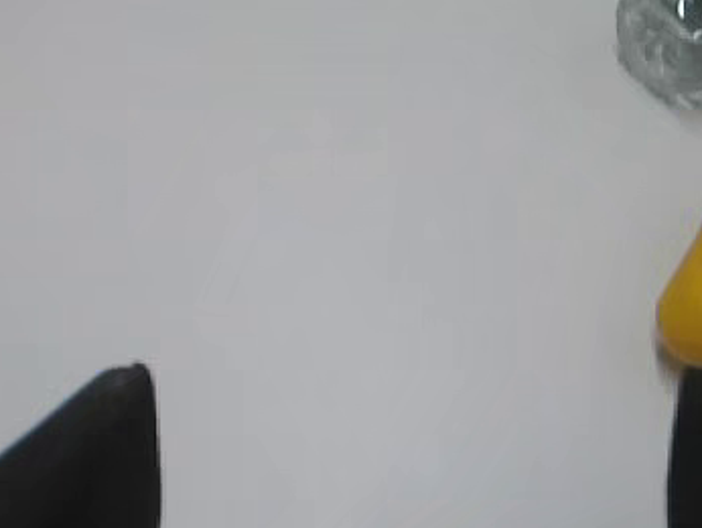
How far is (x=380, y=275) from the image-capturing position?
401 mm

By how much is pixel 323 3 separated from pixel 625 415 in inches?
9.92

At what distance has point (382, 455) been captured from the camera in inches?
14.21

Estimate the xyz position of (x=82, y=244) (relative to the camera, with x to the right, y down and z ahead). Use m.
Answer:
(-0.111, -0.008, 0.420)

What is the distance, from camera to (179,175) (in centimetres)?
43.6

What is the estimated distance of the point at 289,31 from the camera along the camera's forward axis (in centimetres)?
48.1

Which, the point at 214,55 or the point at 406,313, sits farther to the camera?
the point at 214,55

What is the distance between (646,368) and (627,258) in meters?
0.05

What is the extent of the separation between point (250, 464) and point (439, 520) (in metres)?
0.07

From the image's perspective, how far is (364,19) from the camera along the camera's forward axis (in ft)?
1.58

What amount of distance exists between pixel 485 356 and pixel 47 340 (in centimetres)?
16.9

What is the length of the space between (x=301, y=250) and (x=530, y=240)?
9.4cm

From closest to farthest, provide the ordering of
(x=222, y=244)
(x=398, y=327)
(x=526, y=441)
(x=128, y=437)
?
1. (x=128, y=437)
2. (x=526, y=441)
3. (x=398, y=327)
4. (x=222, y=244)

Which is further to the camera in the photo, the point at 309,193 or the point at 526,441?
the point at 309,193

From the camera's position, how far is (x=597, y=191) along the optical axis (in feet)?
1.36

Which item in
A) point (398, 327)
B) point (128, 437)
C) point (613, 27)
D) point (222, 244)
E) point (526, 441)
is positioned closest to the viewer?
point (128, 437)

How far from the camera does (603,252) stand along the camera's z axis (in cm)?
39.9

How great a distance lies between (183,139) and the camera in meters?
0.45

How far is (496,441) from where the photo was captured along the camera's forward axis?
361mm

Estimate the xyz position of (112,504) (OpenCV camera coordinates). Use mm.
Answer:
(-24, 24, 107)

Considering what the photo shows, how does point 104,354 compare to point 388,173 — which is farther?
point 388,173

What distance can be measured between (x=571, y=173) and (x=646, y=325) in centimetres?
7.7

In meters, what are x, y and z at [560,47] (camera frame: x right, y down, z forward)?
(0.100, -0.102, 0.463)
